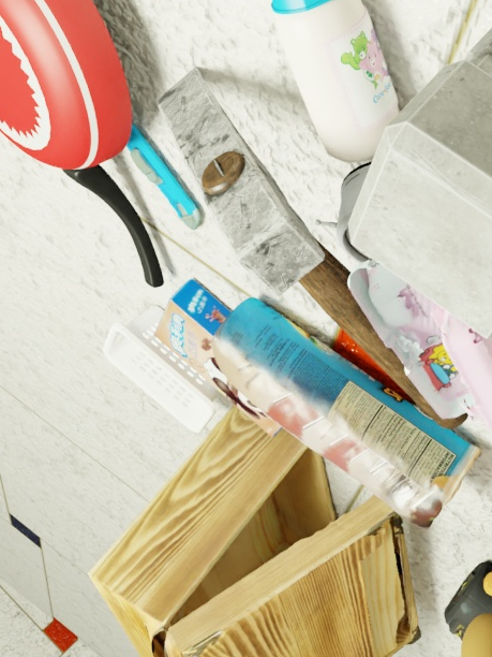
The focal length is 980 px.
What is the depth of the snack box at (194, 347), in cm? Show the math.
Edge pixels: (158, 324), (279, 429)
Physical size across the view: about 14.8 cm
Size in the image = sqrt((279 - 158)^2 + (429 - 324)^2) = 160 px
Distance from the camera = focal length * physical size / size in the image = 980 * 14.8 / 160 = 90.7 cm
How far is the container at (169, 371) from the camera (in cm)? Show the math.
Edge pixels: (126, 323), (198, 434)
Physical size across the view: about 12.9 cm
Size in the image = sqrt((198 - 126)^2 + (434 - 323)^2) = 132 px
Distance from the camera = focal length * physical size / size in the image = 980 * 12.9 / 132 = 95.8 cm
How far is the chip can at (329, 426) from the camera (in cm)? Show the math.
Edge pixels: (222, 323), (453, 493)
Physical size across the view: about 23.3 cm
Size in the image = sqrt((453 - 222)^2 + (493 - 323)^2) = 287 px
Distance from the camera = focal length * physical size / size in the image = 980 * 23.3 / 287 = 79.6 cm
